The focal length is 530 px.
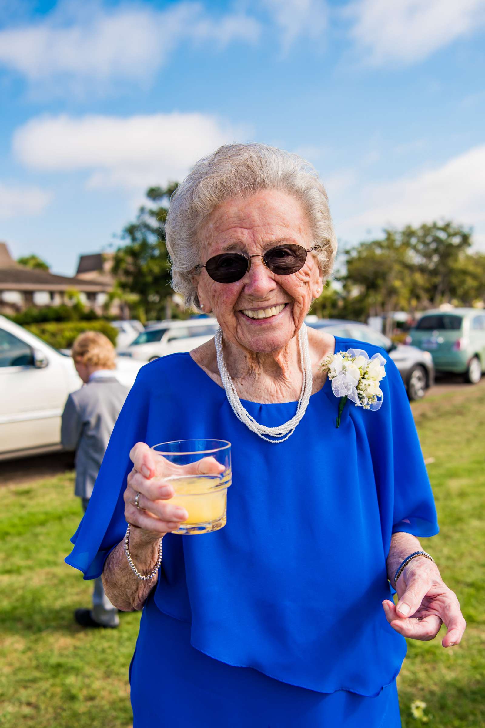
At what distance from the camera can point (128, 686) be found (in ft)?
10.5

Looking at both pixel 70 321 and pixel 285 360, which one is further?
pixel 70 321

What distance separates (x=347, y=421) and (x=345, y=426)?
0.02 metres

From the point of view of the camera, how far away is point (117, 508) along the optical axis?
154 centimetres

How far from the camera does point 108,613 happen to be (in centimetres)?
362

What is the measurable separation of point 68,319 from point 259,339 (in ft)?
97.3

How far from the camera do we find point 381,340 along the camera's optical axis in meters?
10.6

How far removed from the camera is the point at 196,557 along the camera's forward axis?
1.42m

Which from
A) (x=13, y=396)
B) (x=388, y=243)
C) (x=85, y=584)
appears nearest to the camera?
(x=85, y=584)

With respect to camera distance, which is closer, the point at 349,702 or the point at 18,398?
the point at 349,702

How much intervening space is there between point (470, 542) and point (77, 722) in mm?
3289

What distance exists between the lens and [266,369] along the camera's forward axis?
1718mm

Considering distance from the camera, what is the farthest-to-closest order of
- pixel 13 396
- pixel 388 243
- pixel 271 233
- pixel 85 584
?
pixel 388 243 → pixel 13 396 → pixel 85 584 → pixel 271 233

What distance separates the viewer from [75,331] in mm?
21141

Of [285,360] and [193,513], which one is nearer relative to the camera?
[193,513]

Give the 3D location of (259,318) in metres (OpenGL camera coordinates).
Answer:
(0.05, 0.14, -1.61)

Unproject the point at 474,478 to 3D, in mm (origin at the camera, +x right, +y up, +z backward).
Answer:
(2649, -1305, -6090)

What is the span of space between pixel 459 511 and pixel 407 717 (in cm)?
265

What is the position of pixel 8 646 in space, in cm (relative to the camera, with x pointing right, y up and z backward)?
(-152, -183, -347)

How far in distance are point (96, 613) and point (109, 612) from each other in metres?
0.09

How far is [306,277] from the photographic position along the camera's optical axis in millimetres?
1682

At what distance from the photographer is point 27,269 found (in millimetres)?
53031

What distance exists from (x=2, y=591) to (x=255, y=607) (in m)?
3.39
